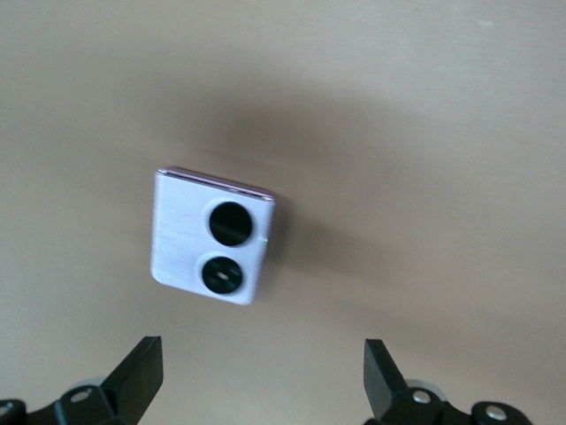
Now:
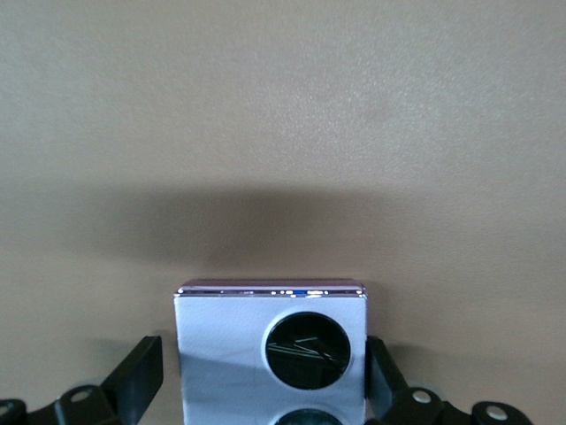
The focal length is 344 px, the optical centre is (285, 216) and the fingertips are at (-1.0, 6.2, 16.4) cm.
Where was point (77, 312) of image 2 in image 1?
[91, 168]
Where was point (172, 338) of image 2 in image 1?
[152, 200]
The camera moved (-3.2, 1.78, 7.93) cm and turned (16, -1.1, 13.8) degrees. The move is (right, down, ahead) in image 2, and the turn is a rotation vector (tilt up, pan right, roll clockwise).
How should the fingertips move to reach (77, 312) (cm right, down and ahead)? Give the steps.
Same point in image 1: (91, 168)
Lens distortion: small
Without the rotation = (91, 168) rotated by (-16, 1.1, -13.8) degrees = (102, 311)
Parallax in x = 102 - 77 = 25 px
Pixels from centre = 102 - 285 = -183 px
Depth = (focal length · move right - pixels from centre · move ahead) / parallax = (344 · (-3.2) - (-183) · 7.93) / 25 = (-1100.8 - (-1451.19)) / 25 = 350.39 / 25 = 14.0 cm
Right of the camera = (x - centre x) · depth / focal length = (77 - 285) · 14.0 / 344 = -8.5 cm
Down from the camera = (y - centre y) · depth / focal length = (312 - 216) · 14.0 / 344 = 3.9 cm
From the fingertips = (right, down, depth) - fingertips = (-8.5, 3.9, 14.0) - (-1.0, 6.2, 16.4) = (-7.5, -2.3, -2.4) cm
If I closed now, would that point be between the fingertips? no
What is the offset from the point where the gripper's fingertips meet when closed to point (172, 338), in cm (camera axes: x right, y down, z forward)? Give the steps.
Same point in image 1: (152, 200)
Lens distortion: small
Without the rotation = (152, 200) rotated by (-16, 1.1, -13.8) degrees = (166, 329)
Parallax in y = 329 - 338 = -9 px, too small to triangulate
Depth ≈ 14.6 cm
Right of the camera = (x - centre x) · depth / focal length = (172 - 285) · 14.6 / 344 = -4.8 cm
Down from the camera = (y - centre y) · depth / focal length = (338 - 216) · 14.6 / 344 = 5.2 cm
From the fingertips = (right, down, depth) - fingertips = (-4.8, 5.2, 14.6) - (-1.0, 6.2, 16.4) = (-3.8, -1.0, -1.8) cm
If I closed now, would that point be between the fingertips? maybe
